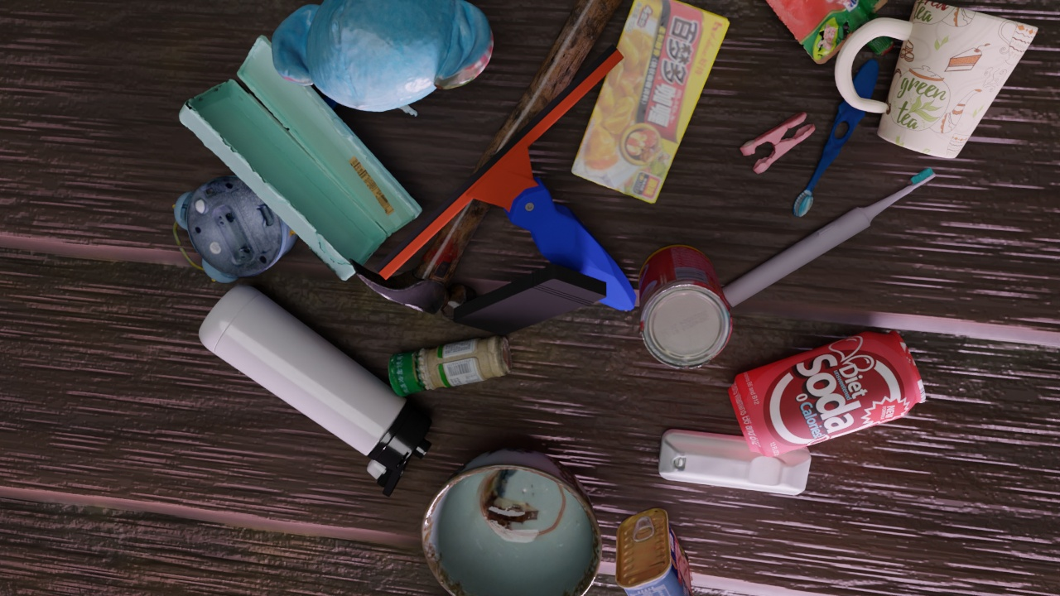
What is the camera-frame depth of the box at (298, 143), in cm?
62.2
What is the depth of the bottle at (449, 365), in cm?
69.5
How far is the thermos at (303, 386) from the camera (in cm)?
71.3
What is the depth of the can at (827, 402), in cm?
63.9
